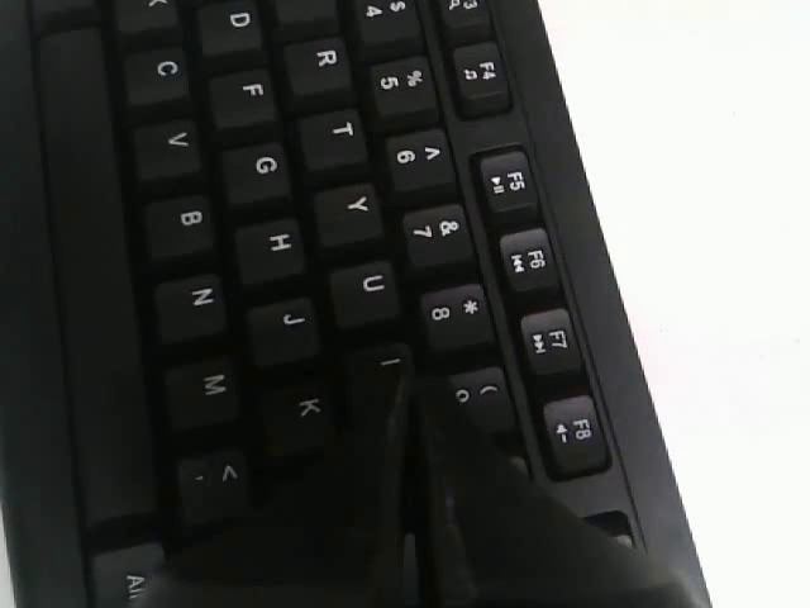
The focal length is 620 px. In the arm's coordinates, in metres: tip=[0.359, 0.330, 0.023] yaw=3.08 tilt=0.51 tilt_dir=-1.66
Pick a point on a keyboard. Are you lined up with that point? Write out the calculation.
Keyboard: pixel (296, 189)
Going straight down, the gripper lands at: (409, 446)
Offset right in the picture ≈ -0.027 m
Offset up in the picture ≈ 0.057 m
Picture right, in the arm's axes = (cos(yaw), sin(yaw)) = (cos(3.08), sin(3.08)) = (-0.998, 0.062)
Picture up, in the arm's axes = (-sin(yaw), cos(yaw)) = (-0.062, -0.998)
Move = offset right × picture right + offset up × picture up = -0.027 × (-0.998, 0.062) + 0.057 × (-0.062, -0.998) = (0.023, -0.059) m
Target = tip + move = (0.359, 0.330) + (0.023, -0.059) = (0.382, 0.271) m
Distance to move = √(0.023² + (-0.059)²) = 0.063 m
Lined up (within 0.02 m)? 0.063 ≥ 0.02, so no
